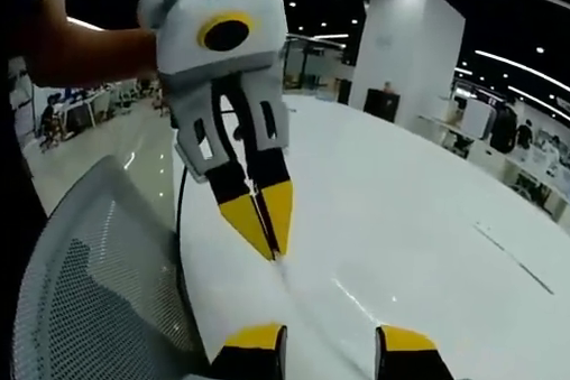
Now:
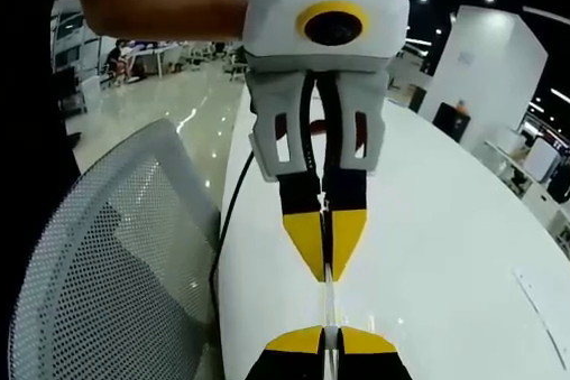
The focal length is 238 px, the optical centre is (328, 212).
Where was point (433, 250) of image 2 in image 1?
[383, 220]
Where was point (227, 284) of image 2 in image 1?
[196, 295]
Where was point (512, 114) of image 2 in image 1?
[440, 83]
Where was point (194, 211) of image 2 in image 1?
[153, 237]
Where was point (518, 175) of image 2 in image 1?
[460, 139]
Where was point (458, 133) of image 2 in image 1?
[391, 114]
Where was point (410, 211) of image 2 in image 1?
[352, 191]
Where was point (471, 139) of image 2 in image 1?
[405, 116]
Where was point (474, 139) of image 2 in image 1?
[407, 116]
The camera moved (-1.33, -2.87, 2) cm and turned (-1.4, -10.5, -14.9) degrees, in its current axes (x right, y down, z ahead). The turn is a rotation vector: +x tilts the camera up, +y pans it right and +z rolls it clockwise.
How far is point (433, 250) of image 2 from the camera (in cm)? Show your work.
In image 1: (383, 220)
Lens distortion: too large to triangulate
Depth ≈ 40.2 cm
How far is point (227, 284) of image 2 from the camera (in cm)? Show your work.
In image 1: (196, 295)
Lens distortion: too large to triangulate
Depth ≈ 25.0 cm
